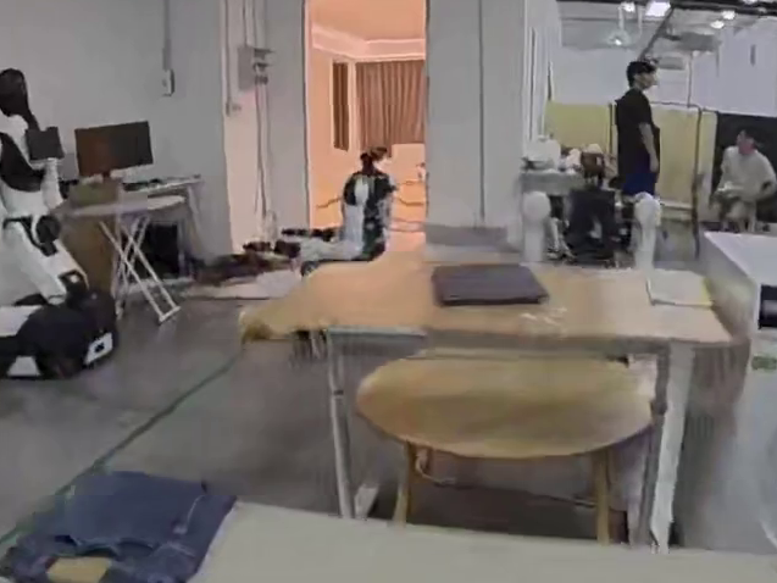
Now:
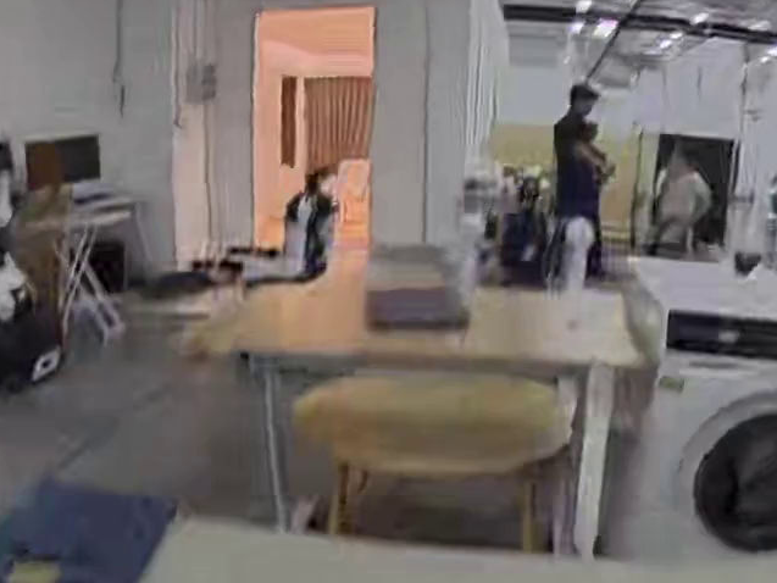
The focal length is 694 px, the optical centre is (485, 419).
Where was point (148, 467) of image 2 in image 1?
[207, 450]
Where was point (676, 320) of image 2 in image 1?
[767, 296]
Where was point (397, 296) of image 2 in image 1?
[466, 273]
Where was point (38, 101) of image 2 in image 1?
[87, 89]
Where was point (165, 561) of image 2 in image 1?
[218, 553]
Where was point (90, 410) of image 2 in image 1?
[147, 393]
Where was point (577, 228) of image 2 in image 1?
[646, 206]
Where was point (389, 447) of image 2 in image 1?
[458, 430]
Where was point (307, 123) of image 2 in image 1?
[360, 106]
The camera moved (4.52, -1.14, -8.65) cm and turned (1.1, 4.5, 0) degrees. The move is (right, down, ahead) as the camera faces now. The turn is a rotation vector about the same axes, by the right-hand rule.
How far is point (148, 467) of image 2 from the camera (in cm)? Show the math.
In image 1: (207, 450)
Lens distortion: too large to triangulate
Depth: about 247.2 cm
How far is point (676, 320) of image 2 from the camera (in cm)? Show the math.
In image 1: (767, 296)
Lens distortion: too large to triangulate
Depth: about 129.6 cm
